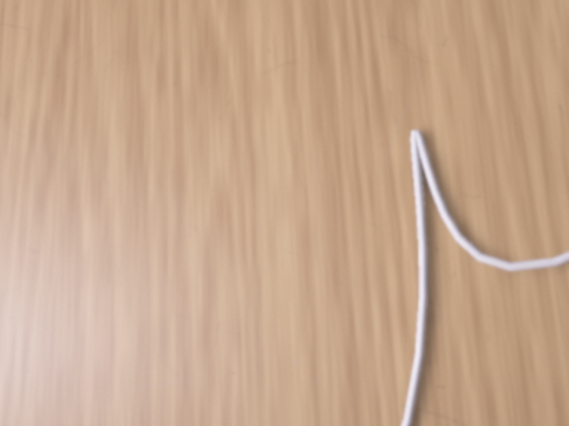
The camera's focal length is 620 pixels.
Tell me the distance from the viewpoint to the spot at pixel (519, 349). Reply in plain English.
The camera is 23.0cm from the spot at pixel (519, 349).
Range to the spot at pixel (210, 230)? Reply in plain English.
Estimated at 28.8cm.
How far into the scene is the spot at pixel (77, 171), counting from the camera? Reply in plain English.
It's about 32.1cm away.
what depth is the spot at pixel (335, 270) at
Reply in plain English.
Its depth is about 26.3cm.
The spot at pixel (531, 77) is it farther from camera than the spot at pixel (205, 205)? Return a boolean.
False
